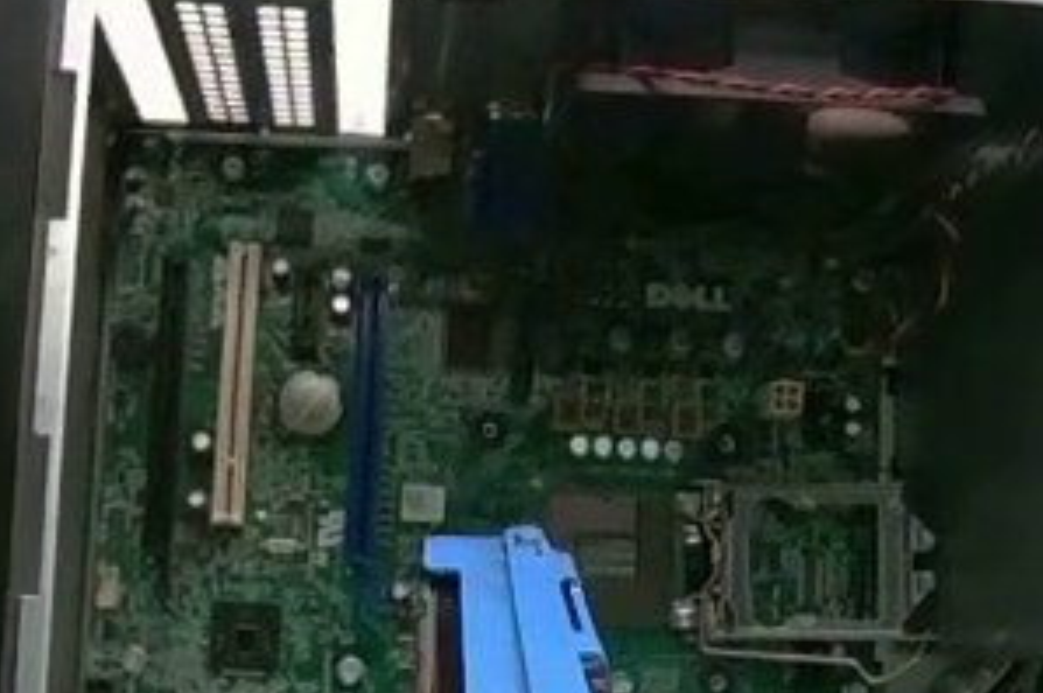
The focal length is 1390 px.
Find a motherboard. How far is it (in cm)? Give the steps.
Position in the image: (365, 362)
Edge pixels: (96, 524), (907, 567)
Apparent span = √((907 − 96)² + (567 − 524)²) = 812 px
Real span ≈ 24.3 cm
Depth = focal length × real span ÷ apparent span = 1390 × 24.3 ÷ 812 = 41.6 cm
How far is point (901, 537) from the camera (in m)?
0.408
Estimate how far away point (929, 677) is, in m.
0.439
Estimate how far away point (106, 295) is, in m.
0.425
